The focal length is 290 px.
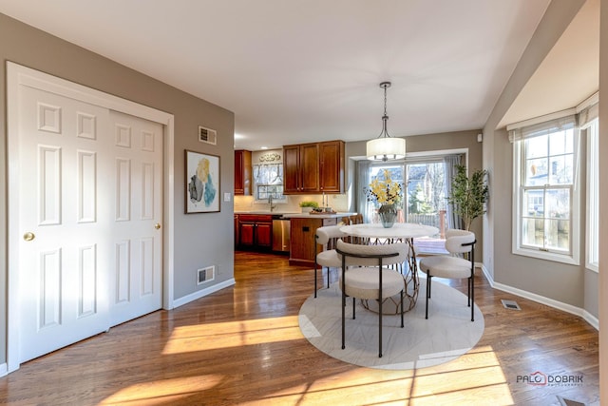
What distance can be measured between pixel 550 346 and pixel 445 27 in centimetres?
256

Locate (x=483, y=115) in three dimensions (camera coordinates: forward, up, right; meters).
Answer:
(4.13, 1.24, 2.53)

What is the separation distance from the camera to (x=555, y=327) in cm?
265

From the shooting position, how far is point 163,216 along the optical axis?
3.15m

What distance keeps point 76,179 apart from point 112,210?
15.7 inches

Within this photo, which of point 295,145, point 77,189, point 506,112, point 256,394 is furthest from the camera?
point 295,145

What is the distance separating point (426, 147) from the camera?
5297 mm

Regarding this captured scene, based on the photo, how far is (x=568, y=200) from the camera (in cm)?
310

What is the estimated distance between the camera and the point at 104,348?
7.68 ft

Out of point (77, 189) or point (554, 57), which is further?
point (77, 189)

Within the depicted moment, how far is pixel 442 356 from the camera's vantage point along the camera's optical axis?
7.18 feet

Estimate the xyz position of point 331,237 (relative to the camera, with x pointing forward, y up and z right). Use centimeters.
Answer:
(336, -39, 31)

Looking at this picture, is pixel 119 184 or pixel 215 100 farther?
pixel 215 100

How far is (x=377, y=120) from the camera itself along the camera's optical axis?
14.5 ft

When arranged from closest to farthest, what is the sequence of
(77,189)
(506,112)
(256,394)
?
(256,394), (77,189), (506,112)

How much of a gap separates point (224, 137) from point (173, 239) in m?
1.51

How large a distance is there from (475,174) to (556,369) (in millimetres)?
3027

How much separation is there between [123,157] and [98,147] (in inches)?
10.6

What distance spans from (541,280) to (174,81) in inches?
179

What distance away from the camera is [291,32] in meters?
2.12

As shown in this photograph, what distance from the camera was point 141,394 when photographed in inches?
70.8

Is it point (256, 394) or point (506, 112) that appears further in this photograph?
point (506, 112)

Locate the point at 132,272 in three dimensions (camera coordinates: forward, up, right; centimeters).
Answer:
(287, -68, -169)
